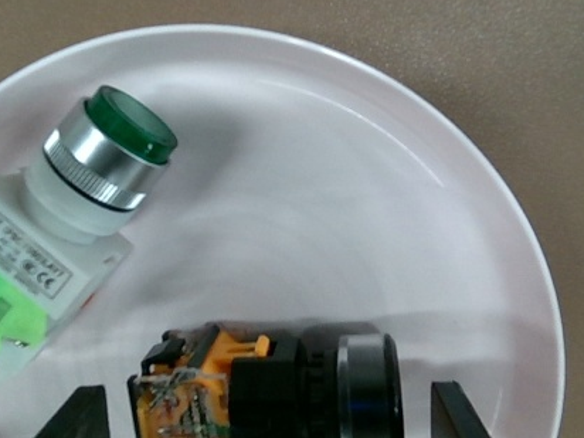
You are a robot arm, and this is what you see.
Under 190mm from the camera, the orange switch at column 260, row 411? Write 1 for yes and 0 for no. 1
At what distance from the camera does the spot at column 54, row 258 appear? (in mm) 131
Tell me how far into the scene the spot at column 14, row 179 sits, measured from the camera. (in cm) 13.4
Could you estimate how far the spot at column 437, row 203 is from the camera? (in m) 0.146
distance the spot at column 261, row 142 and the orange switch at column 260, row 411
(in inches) 2.7
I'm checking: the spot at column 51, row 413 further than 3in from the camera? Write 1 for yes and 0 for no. 1
